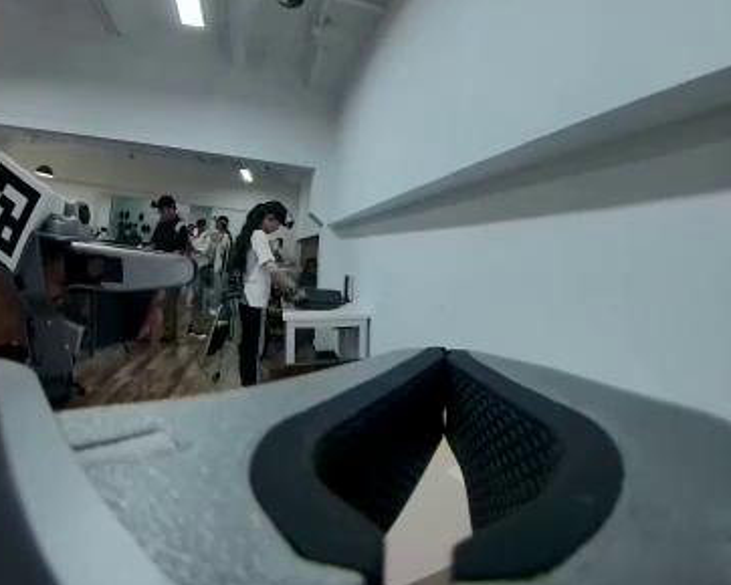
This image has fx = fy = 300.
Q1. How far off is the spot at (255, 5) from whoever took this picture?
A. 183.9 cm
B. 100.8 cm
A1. A

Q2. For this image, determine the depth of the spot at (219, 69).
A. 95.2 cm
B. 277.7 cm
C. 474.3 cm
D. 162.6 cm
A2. B

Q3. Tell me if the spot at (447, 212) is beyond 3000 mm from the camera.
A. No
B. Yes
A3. A

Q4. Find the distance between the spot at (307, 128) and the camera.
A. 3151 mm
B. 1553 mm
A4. A

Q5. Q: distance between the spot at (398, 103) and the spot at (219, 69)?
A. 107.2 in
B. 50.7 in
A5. A

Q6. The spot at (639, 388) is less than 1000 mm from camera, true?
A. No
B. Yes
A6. B

